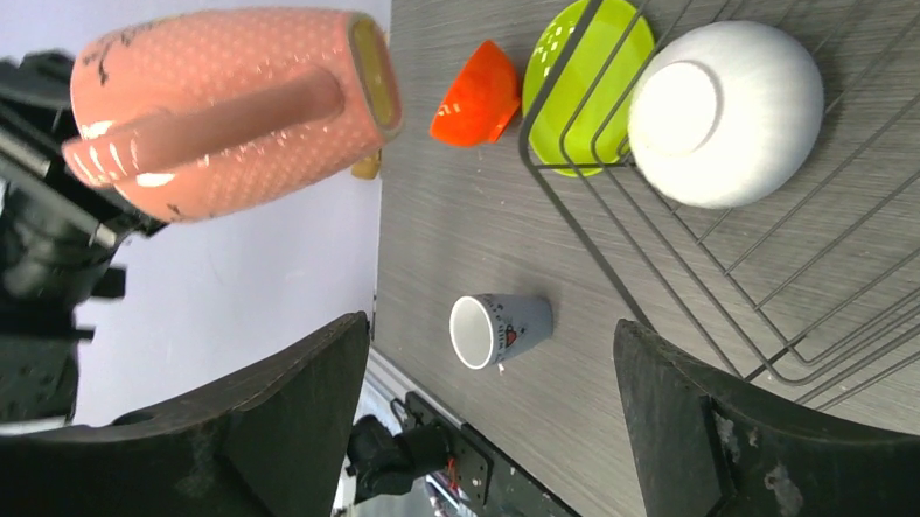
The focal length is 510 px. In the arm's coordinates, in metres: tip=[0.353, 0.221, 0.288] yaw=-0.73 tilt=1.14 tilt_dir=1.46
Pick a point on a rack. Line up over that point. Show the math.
Rack: at (823, 283)
Spot straight below the gripper: (826, 282)
Gap right in the picture ≈ -0.001 m
Gap up in the picture ≈ -0.001 m
Picture right, in the arm's axes = (cos(yaw), sin(yaw)) = (cos(-0.73), sin(-0.73)) = (0.745, -0.667)
Picture up, in the arm's axes = (-sin(yaw), cos(yaw)) = (0.667, 0.745)
Move = gap right * picture right + gap up * picture up = -0.001 * (0.745, -0.667) + (-0.001) * (0.667, 0.745) = (-0.001, 0.000) m
Target = tip + move = (0.353, 0.221) + (-0.001, 0.000) = (0.352, 0.221) m
Distance to move = sqrt((-0.001)^2 + 0.000^2) = 0.001 m
Lined up before the move (within 0.02 m)? 0.001 < 0.02, so yes
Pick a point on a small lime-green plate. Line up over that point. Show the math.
Small lime-green plate: at (617, 13)
Spot straight below the gripper: (826, 282)
Gap right in the picture ≈ -0.148 m
Gap up in the picture ≈ 0.209 m
Picture right, in the arm's axes = (cos(yaw), sin(yaw)) = (cos(-0.73), sin(-0.73)) = (0.745, -0.667)
Picture up, in the arm's axes = (-sin(yaw), cos(yaw)) = (0.667, 0.745)
Move = gap right * picture right + gap up * picture up = -0.148 * (0.745, -0.667) + 0.209 * (0.667, 0.745) = (0.029, 0.254) m
Target = tip + move = (0.353, 0.221) + (0.029, 0.254) = (0.382, 0.475) m
Distance to move = sqrt(0.029^2 + 0.254^2) = 0.256 m
Lined up before the move (within 0.02 m)? 0.256 >= 0.02, so no
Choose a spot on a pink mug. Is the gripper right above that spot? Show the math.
Pink mug: at (235, 102)
Spot straight below the gripper: (826, 282)
Gap right in the picture ≈ -0.080 m
Gap up in the picture ≈ 0.072 m
Picture right, in the arm's axes = (cos(yaw), sin(yaw)) = (cos(-0.73), sin(-0.73)) = (0.745, -0.667)
Picture up, in the arm's axes = (-sin(yaw), cos(yaw)) = (0.667, 0.745)
Move = gap right * picture right + gap up * picture up = -0.080 * (0.745, -0.667) + 0.072 * (0.667, 0.745) = (-0.012, 0.107) m
Target = tip + move = (0.353, 0.221) + (-0.012, 0.107) = (0.341, 0.328) m
Distance to move = sqrt((-0.012)^2 + 0.107^2) = 0.108 m
Lined up (within 0.02 m)? 0.108 >= 0.02, so no
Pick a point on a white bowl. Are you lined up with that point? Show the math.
White bowl: at (730, 92)
Spot straight below the gripper: (826, 282)
Gap right in the picture ≈ -0.022 m
Gap up in the picture ≈ 0.107 m
Picture right, in the arm's axes = (cos(yaw), sin(yaw)) = (cos(-0.73), sin(-0.73)) = (0.745, -0.667)
Picture up, in the arm's axes = (-sin(yaw), cos(yaw)) = (0.667, 0.745)
Move = gap right * picture right + gap up * picture up = -0.022 * (0.745, -0.667) + 0.107 * (0.667, 0.745) = (0.055, 0.094) m
Target = tip + move = (0.353, 0.221) + (0.055, 0.094) = (0.408, 0.315) m
Distance to move = sqrt(0.055^2 + 0.094^2) = 0.109 m
Lined up (within 0.02 m)? 0.109 >= 0.02, so no
